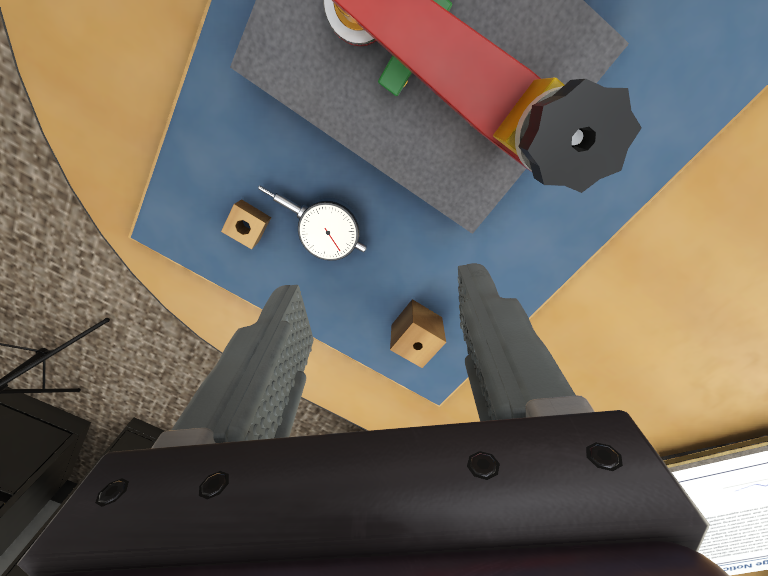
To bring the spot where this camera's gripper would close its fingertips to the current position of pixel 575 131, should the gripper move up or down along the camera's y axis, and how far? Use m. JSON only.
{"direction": "up", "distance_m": 0.067}

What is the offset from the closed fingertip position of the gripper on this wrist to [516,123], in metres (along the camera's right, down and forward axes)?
(0.063, -0.084, 0.020)

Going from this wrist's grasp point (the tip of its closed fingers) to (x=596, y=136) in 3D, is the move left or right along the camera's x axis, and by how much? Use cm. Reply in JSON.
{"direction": "right", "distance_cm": 8.3}

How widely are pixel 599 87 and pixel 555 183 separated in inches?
1.40

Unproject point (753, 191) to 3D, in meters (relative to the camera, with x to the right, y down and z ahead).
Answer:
(0.334, -0.087, 0.336)

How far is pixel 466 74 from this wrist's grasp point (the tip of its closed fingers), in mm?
127

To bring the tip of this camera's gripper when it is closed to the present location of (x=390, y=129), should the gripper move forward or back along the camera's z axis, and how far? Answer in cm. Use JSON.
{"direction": "forward", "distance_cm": 12.4}

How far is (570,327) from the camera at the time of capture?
412 millimetres

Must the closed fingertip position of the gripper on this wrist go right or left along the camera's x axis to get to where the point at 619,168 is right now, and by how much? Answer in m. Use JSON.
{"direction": "right", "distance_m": 0.095}

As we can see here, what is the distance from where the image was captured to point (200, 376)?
4.777ft

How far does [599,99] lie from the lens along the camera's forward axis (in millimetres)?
138

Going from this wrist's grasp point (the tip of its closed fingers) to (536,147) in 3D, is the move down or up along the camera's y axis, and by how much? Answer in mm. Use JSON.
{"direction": "up", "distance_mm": 62}

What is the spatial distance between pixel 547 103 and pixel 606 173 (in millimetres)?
37

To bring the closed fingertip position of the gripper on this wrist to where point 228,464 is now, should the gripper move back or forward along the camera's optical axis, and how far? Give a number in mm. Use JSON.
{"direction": "back", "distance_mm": 90}

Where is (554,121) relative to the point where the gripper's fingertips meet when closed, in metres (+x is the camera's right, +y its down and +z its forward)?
(0.066, -0.070, -0.012)

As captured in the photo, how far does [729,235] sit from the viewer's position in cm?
35.5

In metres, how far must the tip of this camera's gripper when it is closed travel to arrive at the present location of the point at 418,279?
0.23

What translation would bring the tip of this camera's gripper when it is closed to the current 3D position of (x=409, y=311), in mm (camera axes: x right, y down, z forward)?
(27, 17, 228)

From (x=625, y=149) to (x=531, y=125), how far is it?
37mm

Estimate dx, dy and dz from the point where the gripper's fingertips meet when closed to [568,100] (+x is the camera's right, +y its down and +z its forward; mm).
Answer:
(70, -77, -15)
